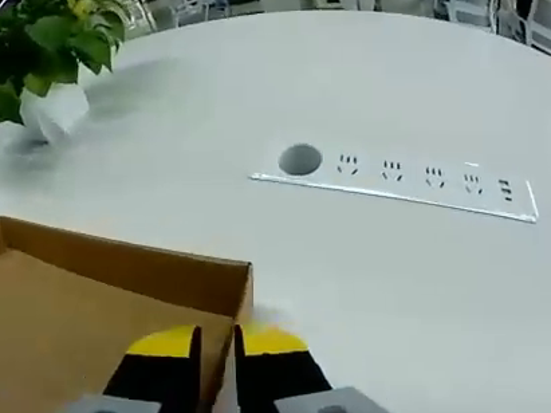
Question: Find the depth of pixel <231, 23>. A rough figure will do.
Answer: Approx. 26 in.

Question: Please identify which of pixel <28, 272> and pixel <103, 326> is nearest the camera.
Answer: Pixel <103, 326>.

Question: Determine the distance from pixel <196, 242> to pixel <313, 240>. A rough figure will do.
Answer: Approx. 4 in.

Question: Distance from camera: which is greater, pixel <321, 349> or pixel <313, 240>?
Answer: Pixel <313, 240>.

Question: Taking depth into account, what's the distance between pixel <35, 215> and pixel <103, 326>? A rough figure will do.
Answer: Approx. 11 in.

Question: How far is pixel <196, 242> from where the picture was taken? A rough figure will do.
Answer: Approx. 9 in.

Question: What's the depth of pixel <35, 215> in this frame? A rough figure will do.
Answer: Approx. 12 in.

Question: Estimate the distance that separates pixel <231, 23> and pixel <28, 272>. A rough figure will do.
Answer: Approx. 30 in.

